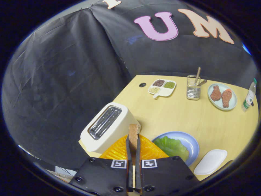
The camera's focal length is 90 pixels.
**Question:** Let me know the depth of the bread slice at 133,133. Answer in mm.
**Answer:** approximately 125 mm

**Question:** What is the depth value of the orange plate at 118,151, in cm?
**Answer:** approximately 8.8 cm

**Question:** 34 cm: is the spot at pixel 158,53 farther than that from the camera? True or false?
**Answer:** true

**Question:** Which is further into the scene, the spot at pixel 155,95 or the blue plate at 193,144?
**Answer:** the spot at pixel 155,95

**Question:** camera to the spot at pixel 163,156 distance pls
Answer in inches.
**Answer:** approximately 2.8 in

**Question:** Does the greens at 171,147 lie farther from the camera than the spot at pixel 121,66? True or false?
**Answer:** false

